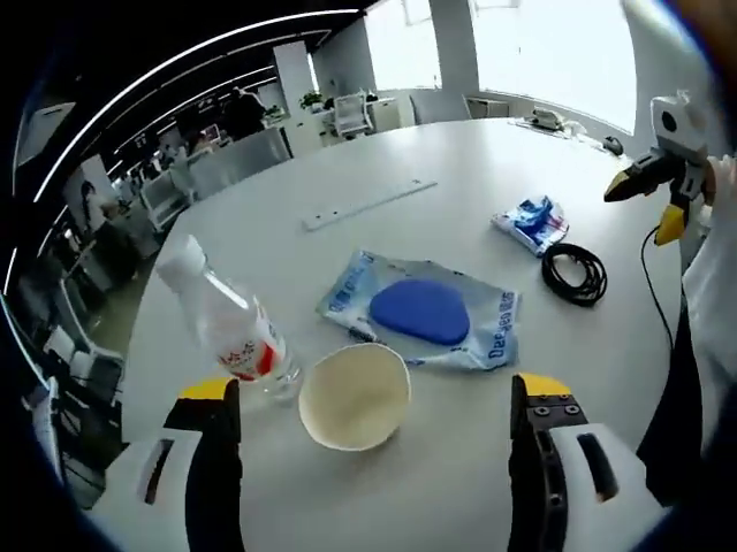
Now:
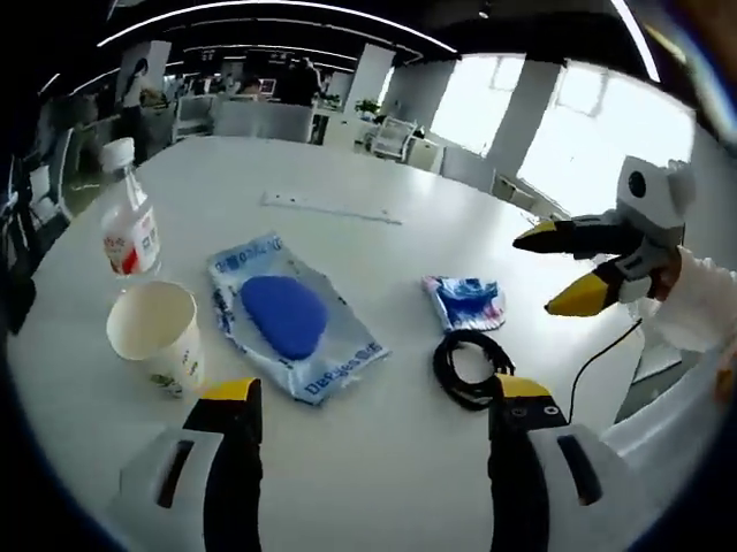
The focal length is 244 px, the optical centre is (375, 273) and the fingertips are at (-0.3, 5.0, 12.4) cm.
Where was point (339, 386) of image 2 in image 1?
[514, 338]
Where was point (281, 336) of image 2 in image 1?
[437, 330]
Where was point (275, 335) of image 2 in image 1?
[432, 332]
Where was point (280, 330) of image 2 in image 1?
[433, 326]
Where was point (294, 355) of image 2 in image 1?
[458, 339]
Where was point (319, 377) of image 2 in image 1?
[493, 342]
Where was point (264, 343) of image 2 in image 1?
[427, 345]
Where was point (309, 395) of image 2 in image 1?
[498, 360]
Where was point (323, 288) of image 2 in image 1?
[435, 271]
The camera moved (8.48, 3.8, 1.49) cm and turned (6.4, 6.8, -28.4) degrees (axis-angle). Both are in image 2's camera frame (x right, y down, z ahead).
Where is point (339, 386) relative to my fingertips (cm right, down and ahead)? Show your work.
Same point in image 1: (514, 338)
Lens distortion: too large to triangulate
Depth ≈ 18.1 cm
Right of the camera ≈ -3.0 cm
Down from the camera ≈ 9.2 cm
Offset = (right, down, depth) - fingertips = (-3.0, 9.2, 18.1) - (-0.3, 5.0, 12.4) = (-2.7, 4.2, 5.7) cm
Between the fingers? no
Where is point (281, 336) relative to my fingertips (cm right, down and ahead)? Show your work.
Same point in image 1: (437, 330)
Lens distortion: too large to triangulate
Depth ≈ 21.3 cm
Right of the camera ≈ -8.9 cm
Down from the camera ≈ 6.0 cm
Offset = (right, down, depth) - fingertips = (-8.9, 6.0, 21.3) - (-0.3, 5.0, 12.4) = (-8.6, 1.0, 8.9) cm
Between the fingers? no
